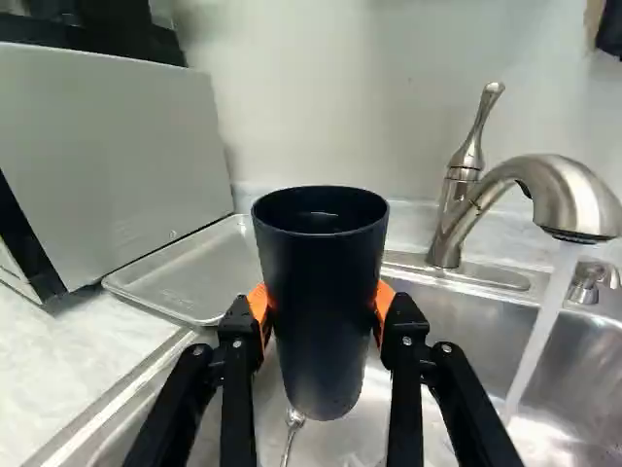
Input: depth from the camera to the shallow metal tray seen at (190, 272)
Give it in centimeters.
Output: 42.1 cm
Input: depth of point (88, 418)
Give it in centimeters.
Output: 20.3 cm
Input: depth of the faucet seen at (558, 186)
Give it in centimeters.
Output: 16.6 cm
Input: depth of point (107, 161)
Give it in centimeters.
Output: 32.8 cm
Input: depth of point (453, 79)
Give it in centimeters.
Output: 37.9 cm
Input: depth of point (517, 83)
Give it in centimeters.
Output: 35.2 cm
